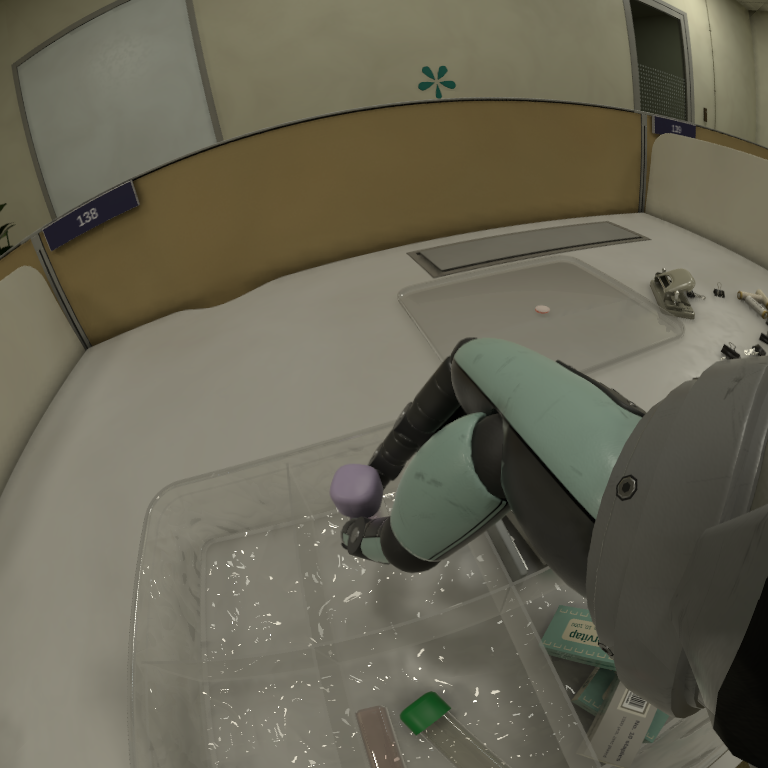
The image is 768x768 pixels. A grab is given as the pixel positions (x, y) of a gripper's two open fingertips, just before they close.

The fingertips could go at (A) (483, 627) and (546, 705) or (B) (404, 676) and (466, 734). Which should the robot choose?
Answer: B

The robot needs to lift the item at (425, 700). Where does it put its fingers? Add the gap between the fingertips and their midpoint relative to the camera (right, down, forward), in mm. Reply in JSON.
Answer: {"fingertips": [[403, 688], [449, 737]], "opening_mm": 38, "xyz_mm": [22, 170, 141]}

